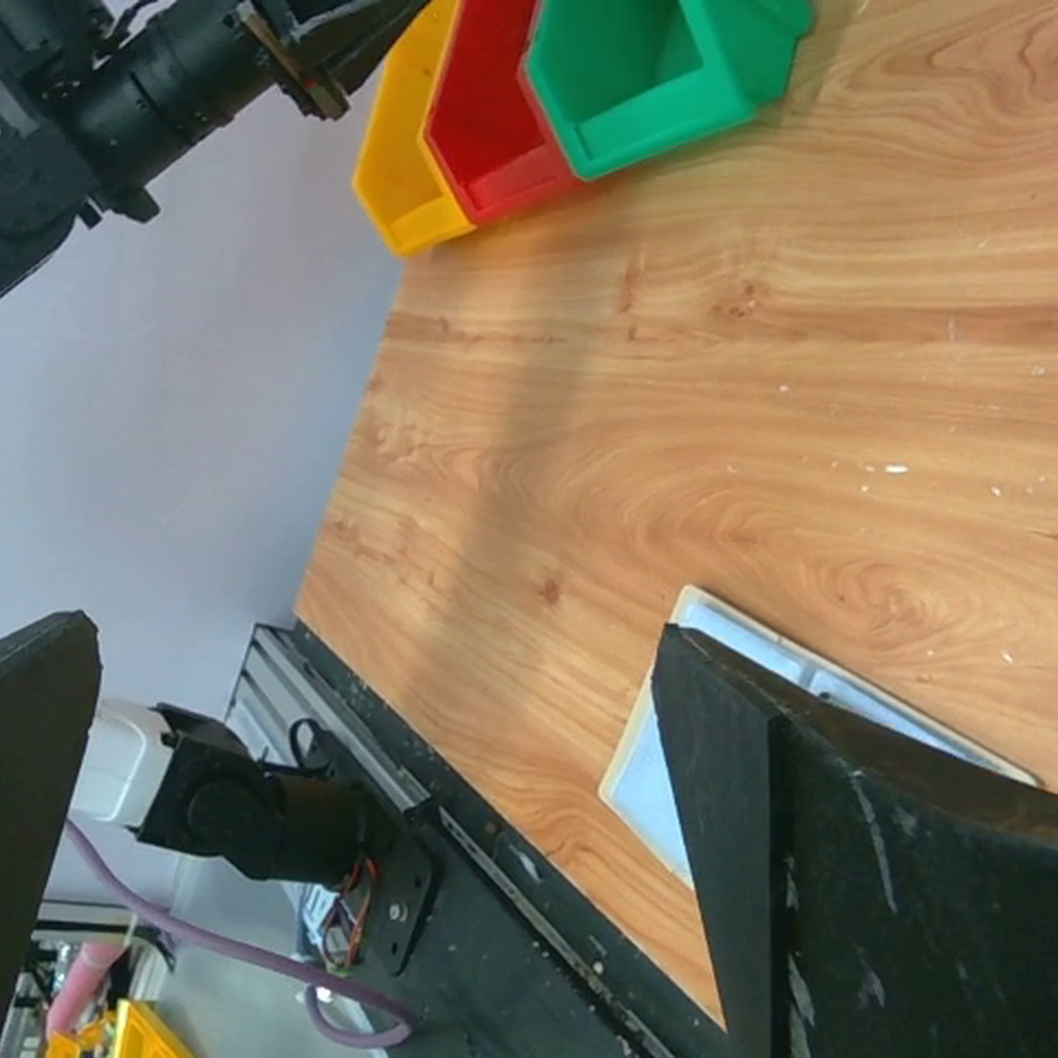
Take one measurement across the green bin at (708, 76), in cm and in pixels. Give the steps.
Physical size ≈ 12.7 cm
Edge pixels: (534, 90), (783, 90)
Apparent size = 783 - 534 = 249 px
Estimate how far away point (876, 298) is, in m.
0.362
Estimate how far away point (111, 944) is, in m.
0.879
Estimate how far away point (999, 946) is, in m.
0.063
